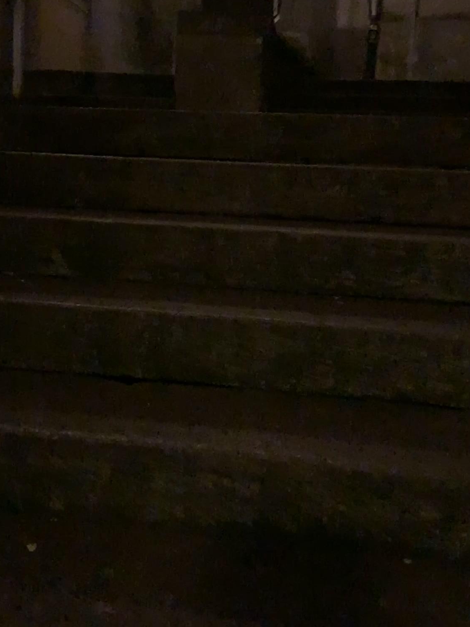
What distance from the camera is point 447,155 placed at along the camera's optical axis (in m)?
2.14

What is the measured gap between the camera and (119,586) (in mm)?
1090

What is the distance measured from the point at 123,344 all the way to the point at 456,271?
2.81 feet

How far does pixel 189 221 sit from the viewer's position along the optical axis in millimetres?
1912

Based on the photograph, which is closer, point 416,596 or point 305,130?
point 416,596

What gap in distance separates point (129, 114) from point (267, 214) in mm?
866

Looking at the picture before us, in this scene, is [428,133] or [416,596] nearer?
[416,596]

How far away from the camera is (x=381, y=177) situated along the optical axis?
2064mm

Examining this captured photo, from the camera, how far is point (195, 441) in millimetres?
1241

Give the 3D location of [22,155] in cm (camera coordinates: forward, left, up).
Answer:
(229, 74, 55)

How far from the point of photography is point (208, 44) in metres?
3.72

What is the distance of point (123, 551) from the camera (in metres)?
1.17

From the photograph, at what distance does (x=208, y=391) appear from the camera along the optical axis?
4.89 ft

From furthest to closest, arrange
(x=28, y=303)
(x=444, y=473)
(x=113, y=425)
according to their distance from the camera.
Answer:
(x=28, y=303) > (x=113, y=425) > (x=444, y=473)

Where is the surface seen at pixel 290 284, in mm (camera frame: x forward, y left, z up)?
(1758, -145, 77)

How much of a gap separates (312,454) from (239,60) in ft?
9.89

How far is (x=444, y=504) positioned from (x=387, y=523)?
102 millimetres

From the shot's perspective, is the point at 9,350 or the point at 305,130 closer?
the point at 9,350

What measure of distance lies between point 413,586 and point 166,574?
1.32 feet

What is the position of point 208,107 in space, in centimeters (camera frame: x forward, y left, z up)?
(376, 15, 117)

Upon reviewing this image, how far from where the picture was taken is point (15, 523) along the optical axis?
124cm

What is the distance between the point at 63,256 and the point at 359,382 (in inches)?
35.0

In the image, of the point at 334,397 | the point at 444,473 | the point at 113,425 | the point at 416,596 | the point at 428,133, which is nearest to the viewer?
the point at 416,596
